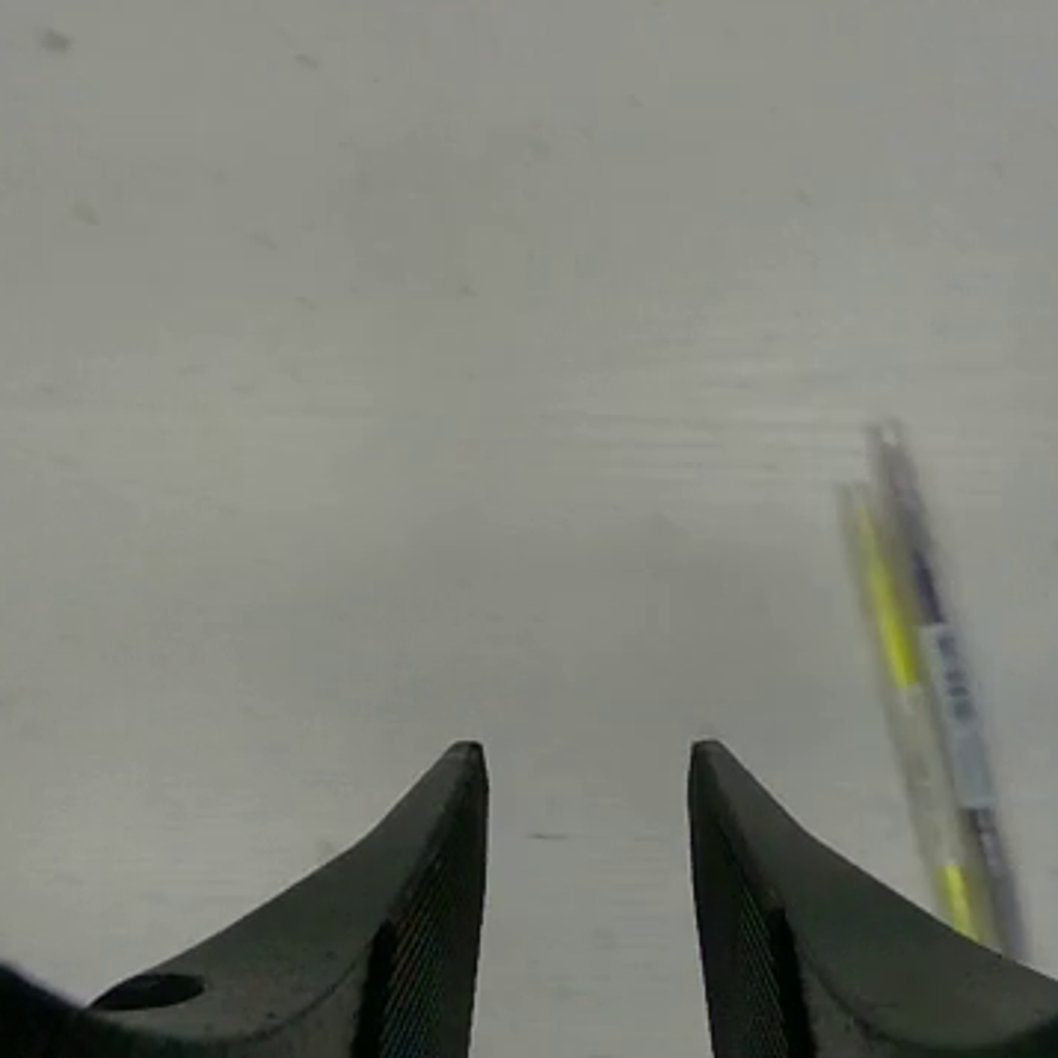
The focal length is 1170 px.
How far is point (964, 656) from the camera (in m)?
0.299
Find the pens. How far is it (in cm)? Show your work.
Location: (937, 680)
Edge pixels: (887, 708), (970, 687)
Apparent size = sqrt((970 - 887)^2 + (708 - 687)^2) = 86 px
Actual size ≈ 2.2 cm
Depth = focal length * actual size / apparent size = 1170 * 2.2 / 86 = 29.9 cm
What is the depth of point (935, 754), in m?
0.302
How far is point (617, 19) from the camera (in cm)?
29.3
